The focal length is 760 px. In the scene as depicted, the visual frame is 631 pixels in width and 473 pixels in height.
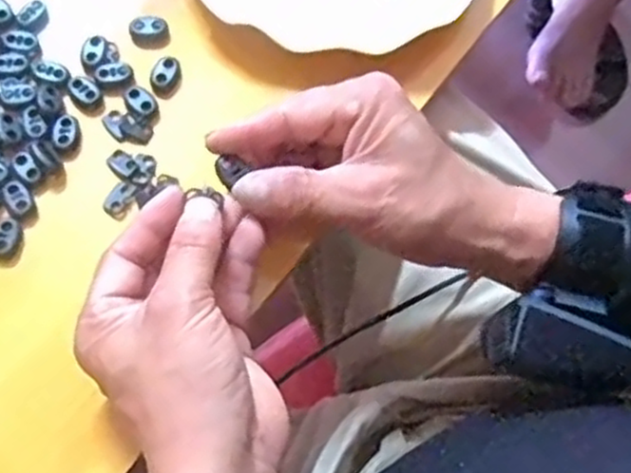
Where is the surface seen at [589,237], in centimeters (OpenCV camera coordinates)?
(12.3, 0.1, 35.7)

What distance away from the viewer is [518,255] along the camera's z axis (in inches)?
13.88

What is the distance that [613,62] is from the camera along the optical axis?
104.4 centimetres

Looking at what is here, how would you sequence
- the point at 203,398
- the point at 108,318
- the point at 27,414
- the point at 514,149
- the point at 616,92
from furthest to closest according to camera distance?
the point at 616,92 > the point at 514,149 > the point at 27,414 > the point at 108,318 > the point at 203,398

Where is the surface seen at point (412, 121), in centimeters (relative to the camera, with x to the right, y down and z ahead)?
(4.3, -5.1, 34.5)

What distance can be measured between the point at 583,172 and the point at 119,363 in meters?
0.867

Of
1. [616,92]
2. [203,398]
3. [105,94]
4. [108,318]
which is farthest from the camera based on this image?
[616,92]

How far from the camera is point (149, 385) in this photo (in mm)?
289

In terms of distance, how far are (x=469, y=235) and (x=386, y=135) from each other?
2.30 inches

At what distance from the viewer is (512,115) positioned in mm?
1036

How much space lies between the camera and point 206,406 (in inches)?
11.12

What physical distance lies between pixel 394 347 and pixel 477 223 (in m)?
0.146

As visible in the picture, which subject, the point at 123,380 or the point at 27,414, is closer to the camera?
the point at 123,380

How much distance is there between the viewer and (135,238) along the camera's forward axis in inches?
13.14

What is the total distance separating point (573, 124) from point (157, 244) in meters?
0.826

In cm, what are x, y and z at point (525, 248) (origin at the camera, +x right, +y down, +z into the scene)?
(9.3, 0.6, 35.0)

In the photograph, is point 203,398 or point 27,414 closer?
point 203,398

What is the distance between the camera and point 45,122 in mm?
397

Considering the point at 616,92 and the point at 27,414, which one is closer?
the point at 27,414

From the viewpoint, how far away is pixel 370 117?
1.120ft

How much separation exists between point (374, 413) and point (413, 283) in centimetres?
7.8

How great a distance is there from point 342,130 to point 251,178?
0.154 feet

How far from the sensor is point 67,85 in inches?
16.05
